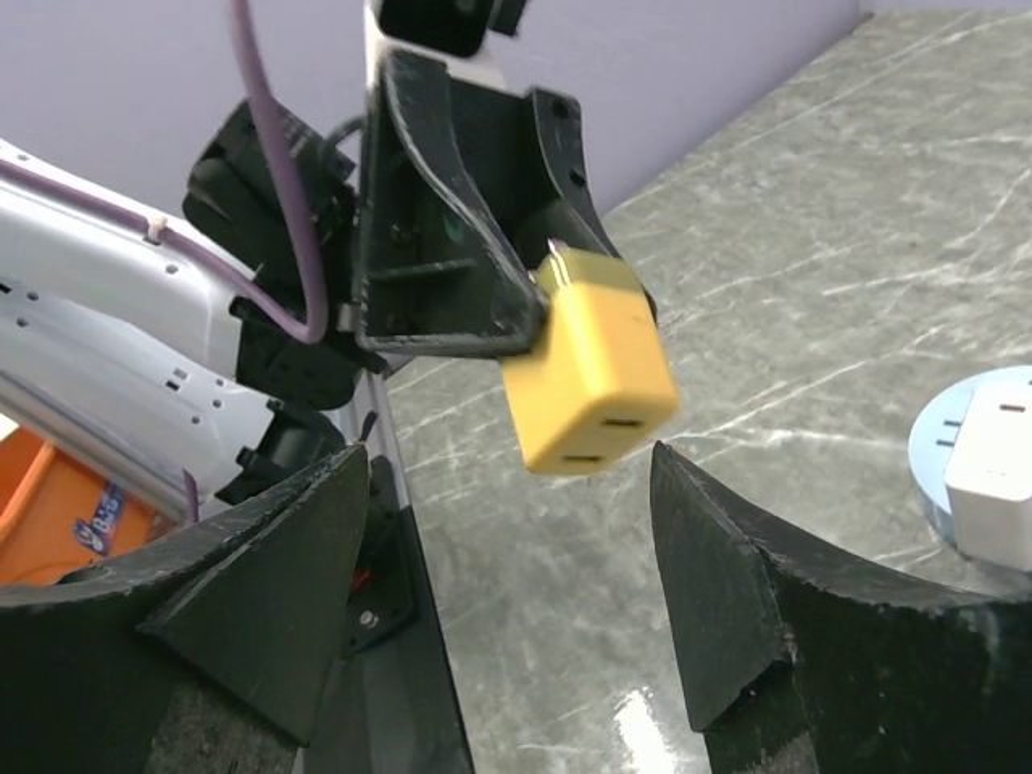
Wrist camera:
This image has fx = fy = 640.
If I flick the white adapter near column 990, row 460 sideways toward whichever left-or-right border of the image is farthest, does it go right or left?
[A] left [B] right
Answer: [A]
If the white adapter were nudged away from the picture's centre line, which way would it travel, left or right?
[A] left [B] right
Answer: [B]
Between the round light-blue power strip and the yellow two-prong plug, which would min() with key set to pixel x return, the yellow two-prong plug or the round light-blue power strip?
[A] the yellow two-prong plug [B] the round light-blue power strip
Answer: [A]
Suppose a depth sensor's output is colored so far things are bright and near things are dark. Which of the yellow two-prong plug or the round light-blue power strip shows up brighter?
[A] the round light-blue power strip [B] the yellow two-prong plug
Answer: [A]
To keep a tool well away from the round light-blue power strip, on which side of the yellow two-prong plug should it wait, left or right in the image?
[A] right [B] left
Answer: [B]
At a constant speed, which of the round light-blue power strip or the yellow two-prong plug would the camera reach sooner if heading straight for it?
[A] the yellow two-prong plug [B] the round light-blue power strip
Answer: [A]
